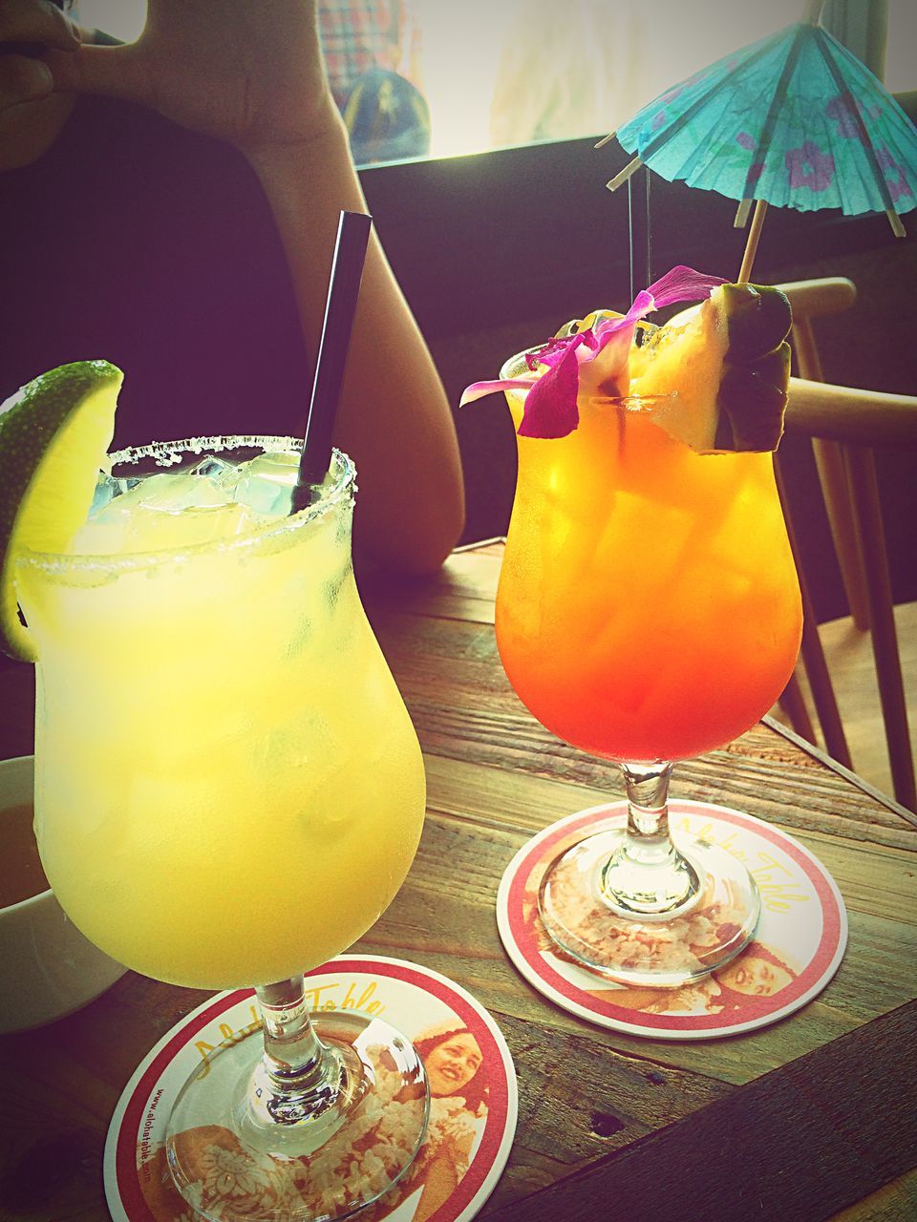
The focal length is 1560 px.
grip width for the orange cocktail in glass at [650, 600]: 8.2 cm
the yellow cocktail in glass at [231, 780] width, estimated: 9.0 cm
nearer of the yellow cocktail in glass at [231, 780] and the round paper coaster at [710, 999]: the yellow cocktail in glass
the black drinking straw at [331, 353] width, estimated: 0.7 cm
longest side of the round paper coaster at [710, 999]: 9.6 cm
